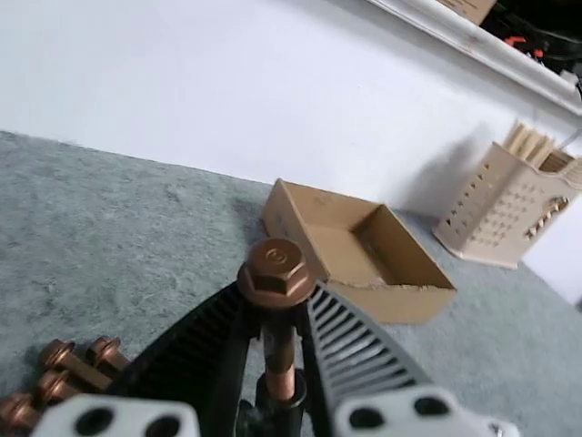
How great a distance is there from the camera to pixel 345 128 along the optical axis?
1.840 ft

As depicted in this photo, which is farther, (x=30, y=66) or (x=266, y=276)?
(x=30, y=66)

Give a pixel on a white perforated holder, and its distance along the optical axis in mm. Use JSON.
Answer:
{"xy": [509, 210], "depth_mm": 602}

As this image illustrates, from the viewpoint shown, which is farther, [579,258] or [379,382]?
[579,258]

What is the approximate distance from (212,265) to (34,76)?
25.8 cm

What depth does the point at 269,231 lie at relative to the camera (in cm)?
43.8

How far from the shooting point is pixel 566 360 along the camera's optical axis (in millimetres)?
511

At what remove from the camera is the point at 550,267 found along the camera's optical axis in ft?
3.124

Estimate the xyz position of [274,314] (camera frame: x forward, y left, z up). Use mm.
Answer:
(114, 5, -27)

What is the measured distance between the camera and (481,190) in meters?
0.610

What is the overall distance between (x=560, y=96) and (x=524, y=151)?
0.105 metres

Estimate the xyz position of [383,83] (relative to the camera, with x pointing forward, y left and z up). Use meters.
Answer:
(0.536, -0.120, 0.175)

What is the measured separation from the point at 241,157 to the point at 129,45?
0.597ft

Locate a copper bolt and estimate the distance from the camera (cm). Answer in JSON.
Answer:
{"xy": [275, 272], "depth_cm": 11.2}

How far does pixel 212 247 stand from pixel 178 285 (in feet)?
0.215

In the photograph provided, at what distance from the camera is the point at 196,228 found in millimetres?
392

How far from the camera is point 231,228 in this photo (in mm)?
417

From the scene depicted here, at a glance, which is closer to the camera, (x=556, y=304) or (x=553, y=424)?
(x=553, y=424)

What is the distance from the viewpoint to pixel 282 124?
52.5 centimetres
